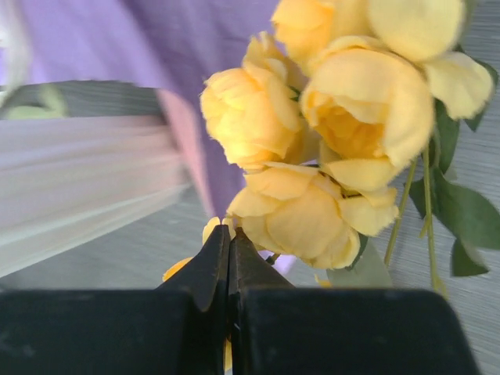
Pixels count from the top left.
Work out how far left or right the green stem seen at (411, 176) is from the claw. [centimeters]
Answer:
I need to move sideways to line up with the green stem seen at (411, 176), and the move is 12.5 cm right.
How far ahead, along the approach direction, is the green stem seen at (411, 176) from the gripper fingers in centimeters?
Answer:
Depth-wise, along the approach, the green stem seen at (411, 176) lies in front of the fingers by 7.6 cm.
